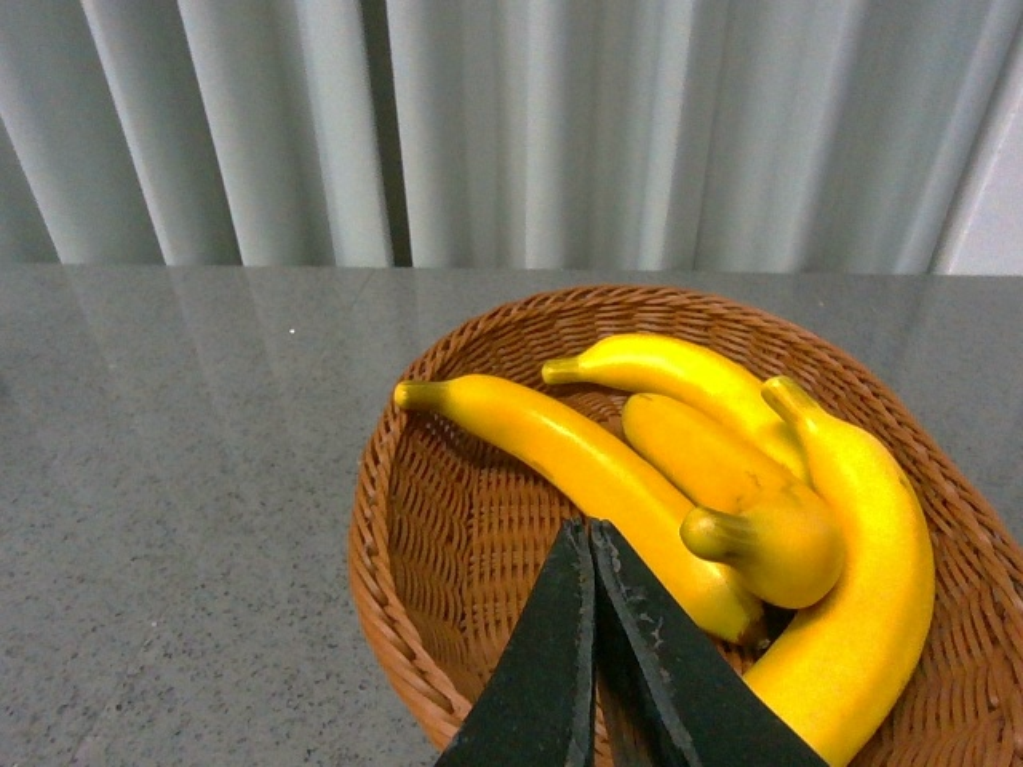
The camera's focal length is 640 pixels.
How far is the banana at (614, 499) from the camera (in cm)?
28.8
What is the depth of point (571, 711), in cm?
6.1
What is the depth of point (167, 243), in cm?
63.6
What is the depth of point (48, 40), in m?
0.56
